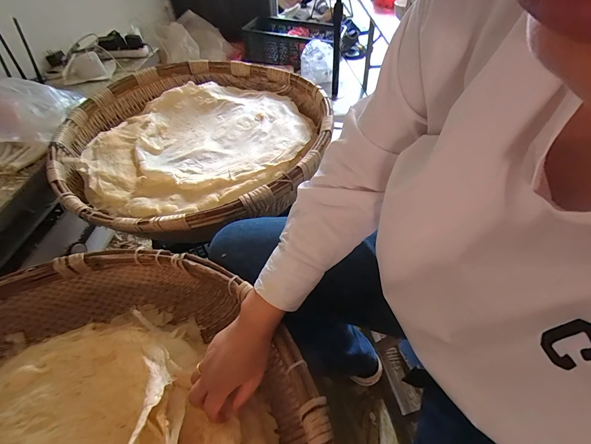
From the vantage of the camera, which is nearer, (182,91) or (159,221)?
(159,221)

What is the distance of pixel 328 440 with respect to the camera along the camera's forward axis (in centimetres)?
30.0

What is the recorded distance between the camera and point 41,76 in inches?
37.52

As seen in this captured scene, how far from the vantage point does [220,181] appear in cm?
63.5

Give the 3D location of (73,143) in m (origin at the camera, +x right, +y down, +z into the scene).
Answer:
(-0.563, -0.199, 0.740)

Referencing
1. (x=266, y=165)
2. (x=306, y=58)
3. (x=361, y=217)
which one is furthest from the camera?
(x=306, y=58)

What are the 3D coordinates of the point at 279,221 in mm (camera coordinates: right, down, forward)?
(-29, -2, 540)

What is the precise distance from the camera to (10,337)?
0.51 m

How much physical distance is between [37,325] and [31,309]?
3.6cm

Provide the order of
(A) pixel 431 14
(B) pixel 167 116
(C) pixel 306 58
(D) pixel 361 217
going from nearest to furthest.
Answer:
(A) pixel 431 14 → (D) pixel 361 217 → (B) pixel 167 116 → (C) pixel 306 58

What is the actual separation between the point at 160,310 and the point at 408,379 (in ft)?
1.48

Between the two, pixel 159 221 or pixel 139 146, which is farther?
pixel 139 146

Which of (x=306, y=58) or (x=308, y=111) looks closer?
(x=308, y=111)

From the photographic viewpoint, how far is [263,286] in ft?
1.18

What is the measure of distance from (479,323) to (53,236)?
993mm

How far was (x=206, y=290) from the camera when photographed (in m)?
0.52

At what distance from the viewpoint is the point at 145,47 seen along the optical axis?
44.95 inches

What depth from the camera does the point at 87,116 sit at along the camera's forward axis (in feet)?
2.60

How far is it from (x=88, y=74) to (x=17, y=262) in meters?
0.65

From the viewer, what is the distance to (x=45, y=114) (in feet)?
2.45

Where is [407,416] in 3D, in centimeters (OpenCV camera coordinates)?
(25.1, 43.6, 65.4)

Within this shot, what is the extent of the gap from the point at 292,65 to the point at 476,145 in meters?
2.15

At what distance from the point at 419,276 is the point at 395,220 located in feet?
0.25
